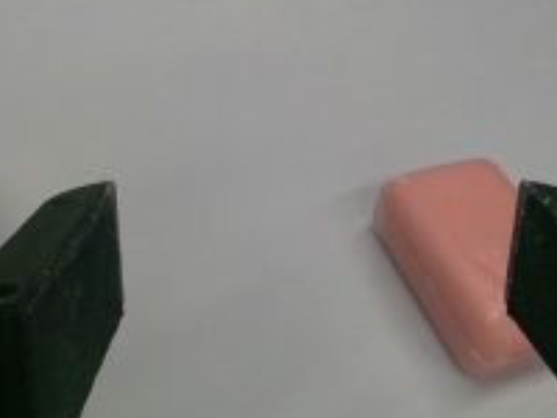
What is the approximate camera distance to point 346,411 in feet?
0.657

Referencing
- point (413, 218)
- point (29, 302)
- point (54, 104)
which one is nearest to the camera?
point (29, 302)

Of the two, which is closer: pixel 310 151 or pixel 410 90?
pixel 310 151

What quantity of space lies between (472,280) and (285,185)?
88 millimetres

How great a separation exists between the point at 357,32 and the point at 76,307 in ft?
0.968

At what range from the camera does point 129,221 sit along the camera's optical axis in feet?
0.775

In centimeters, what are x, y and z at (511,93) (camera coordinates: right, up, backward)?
(12.3, 6.1, -32.3)

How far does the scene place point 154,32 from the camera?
1.044 feet

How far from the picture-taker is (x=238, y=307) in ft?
0.718

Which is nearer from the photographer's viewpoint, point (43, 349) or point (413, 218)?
point (43, 349)

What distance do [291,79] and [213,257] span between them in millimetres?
118

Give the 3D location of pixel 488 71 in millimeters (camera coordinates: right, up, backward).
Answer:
(115, 76, -333)

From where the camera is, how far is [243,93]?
0.295 m

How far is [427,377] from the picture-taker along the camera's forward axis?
0.694 ft

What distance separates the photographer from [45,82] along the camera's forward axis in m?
0.282

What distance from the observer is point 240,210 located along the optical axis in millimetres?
248

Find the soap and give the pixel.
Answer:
(460, 257)

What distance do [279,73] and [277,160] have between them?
0.204ft
